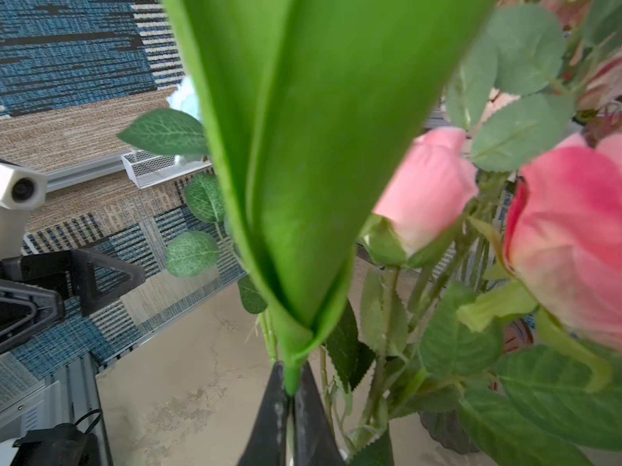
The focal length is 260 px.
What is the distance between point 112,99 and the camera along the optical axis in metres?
0.506

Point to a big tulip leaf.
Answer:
[305,161]

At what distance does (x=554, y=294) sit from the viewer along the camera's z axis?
98 millimetres

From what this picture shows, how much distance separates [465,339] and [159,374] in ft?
2.101

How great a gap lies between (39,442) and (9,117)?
1.602 ft

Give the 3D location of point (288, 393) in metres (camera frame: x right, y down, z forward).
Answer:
(-0.007, 0.045, 0.079)

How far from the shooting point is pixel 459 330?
0.124 metres

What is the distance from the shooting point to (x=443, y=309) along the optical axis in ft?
0.402

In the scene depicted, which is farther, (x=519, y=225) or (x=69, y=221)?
(x=69, y=221)

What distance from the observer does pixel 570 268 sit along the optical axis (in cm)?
9.1

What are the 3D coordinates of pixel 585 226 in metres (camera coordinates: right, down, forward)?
(0.082, -0.002, 0.086)

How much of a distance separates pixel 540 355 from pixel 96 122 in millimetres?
704

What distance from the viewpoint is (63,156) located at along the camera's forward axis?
476 millimetres

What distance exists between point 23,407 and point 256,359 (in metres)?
0.508

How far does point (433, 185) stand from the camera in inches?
4.17

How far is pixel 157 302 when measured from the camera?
70.7 centimetres

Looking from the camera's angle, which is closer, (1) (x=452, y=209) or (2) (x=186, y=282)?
(1) (x=452, y=209)

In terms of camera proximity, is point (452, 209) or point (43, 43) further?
point (43, 43)
